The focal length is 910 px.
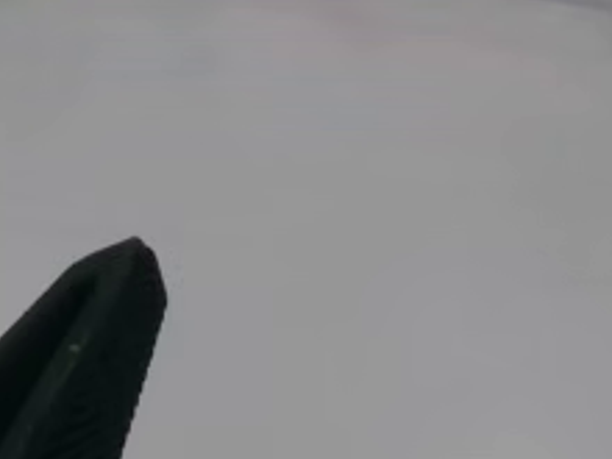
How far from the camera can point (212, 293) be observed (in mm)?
320

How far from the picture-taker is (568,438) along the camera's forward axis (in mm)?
275

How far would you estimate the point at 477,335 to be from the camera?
12.17 inches

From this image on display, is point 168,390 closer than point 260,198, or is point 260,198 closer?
point 168,390

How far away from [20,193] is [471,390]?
0.185 metres

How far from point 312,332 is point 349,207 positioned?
69 millimetres

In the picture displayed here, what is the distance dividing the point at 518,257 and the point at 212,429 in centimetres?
13.7

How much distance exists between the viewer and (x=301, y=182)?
0.371 meters

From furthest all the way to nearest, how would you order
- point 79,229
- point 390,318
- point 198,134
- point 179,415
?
point 198,134 → point 79,229 → point 390,318 → point 179,415

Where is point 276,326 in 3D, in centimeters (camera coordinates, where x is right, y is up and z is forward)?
(-0.9, -3.3, 30.9)

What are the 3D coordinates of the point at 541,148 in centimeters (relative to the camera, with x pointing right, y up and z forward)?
(10.5, 3.6, 39.6)

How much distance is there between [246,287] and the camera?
323 millimetres

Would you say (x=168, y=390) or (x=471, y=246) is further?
(x=471, y=246)

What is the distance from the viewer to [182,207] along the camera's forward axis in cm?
35.5

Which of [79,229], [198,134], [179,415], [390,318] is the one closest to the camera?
[179,415]

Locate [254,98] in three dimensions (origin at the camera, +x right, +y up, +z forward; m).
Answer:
(-0.021, 0.057, 0.415)

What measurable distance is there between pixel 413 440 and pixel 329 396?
0.101ft

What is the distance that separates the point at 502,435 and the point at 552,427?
0.056 feet

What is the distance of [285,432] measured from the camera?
27.5 centimetres

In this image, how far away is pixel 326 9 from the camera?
480mm

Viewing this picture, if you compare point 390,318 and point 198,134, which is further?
point 198,134

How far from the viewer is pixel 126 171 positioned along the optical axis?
1.215 feet

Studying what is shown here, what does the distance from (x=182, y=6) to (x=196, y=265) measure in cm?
18.9
